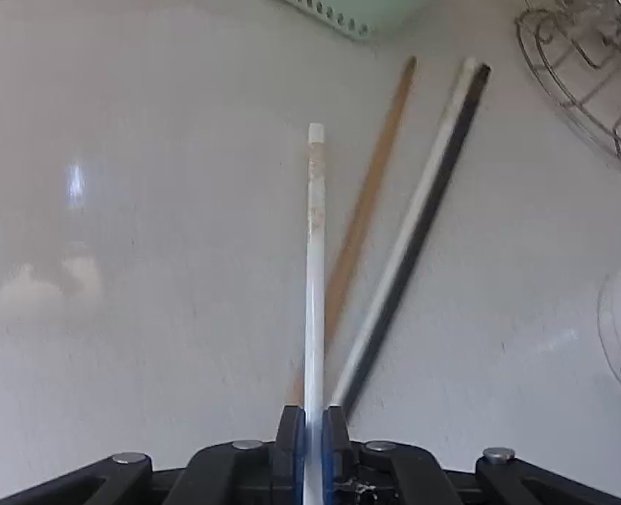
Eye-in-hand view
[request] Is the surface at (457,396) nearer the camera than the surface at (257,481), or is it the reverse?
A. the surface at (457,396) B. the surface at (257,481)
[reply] B. the surface at (257,481)
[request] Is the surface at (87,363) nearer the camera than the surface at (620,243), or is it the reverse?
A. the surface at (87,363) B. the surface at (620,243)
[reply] A. the surface at (87,363)
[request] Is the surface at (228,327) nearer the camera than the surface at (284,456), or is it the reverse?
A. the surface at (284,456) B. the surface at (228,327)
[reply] A. the surface at (284,456)
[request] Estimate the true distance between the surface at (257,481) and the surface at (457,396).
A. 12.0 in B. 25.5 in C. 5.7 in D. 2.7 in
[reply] C. 5.7 in
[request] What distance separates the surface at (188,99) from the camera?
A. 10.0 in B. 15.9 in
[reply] A. 10.0 in
